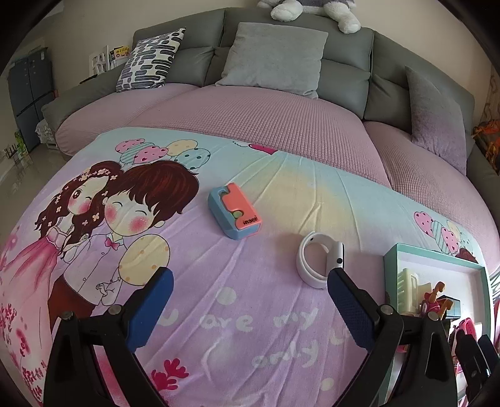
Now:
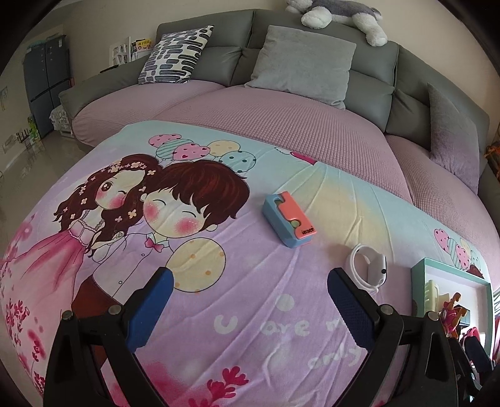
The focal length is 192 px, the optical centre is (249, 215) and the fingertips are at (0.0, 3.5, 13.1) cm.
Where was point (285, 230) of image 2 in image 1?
[226, 222]
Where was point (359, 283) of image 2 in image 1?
[310, 275]
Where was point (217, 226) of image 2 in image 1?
[165, 222]
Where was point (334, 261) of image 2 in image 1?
[283, 252]
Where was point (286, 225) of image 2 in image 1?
[227, 217]
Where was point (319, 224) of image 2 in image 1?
[269, 213]
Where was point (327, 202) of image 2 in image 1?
[280, 191]
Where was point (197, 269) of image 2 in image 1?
[145, 264]
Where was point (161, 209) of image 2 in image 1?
[118, 210]
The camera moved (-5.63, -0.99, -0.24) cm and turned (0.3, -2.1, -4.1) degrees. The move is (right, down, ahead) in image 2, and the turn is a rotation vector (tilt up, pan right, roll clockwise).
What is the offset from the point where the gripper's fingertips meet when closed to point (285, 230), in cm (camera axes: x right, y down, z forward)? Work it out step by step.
Same point in image 1: (226, 222)
Lens distortion: small
With the camera's turn undone = (226, 222) rotated by (-0.3, 2.1, 4.1) degrees = (233, 222)
Shift in x = 233 - 285 = -52 px
Pixels from centre = 233 - 249 = -16 px
Depth = (focal length * move right - pixels from centre * move ahead) / shift = (192 * (-5.63) - (-16) * (-0.24)) / (-52) = (-1080.96 - 3.84) / (-52) = -1084.8 / (-52) = 20.9 cm
Right of the camera = (x - centre x) * depth / focal length = (285 - 249) * 20.9 / 192 = 3.9 cm
Down from the camera = (y - centre y) * depth / focal length = (230 - 215) * 20.9 / 192 = 1.6 cm
From the fingertips = (right, down, depth) - fingertips = (3.9, 1.6, 20.9) - (0.0, 3.5, 13.1) = (3.9, -1.9, 7.8) cm
Between the fingers? no
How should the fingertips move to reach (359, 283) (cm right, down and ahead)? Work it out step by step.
Same point in image 1: (310, 275)
Lens distortion: too large to triangulate
Depth by eye ~ 16.8 cm
Right of the camera ~ 11.5 cm
Down from the camera ~ 7.0 cm
From the fingertips = (right, down, depth) - fingertips = (11.5, 7.0, 16.8) - (0.0, 3.5, 13.1) = (11.5, 3.5, 3.7) cm
Between the fingers? no
